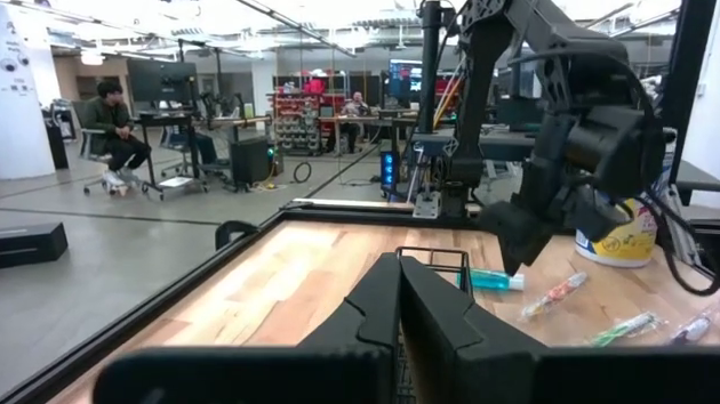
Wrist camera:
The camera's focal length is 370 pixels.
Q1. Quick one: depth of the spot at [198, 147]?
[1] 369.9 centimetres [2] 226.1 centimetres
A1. [1]

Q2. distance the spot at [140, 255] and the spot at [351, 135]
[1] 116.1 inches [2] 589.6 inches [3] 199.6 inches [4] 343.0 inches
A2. [1]

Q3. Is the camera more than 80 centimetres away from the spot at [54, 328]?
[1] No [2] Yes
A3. [2]

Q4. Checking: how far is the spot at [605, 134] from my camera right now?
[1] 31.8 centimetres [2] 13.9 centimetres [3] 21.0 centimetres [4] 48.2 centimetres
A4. [1]

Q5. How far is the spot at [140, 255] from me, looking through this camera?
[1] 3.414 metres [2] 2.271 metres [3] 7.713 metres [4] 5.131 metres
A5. [2]

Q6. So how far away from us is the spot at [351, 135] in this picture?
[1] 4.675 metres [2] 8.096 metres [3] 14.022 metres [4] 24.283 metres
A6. [1]

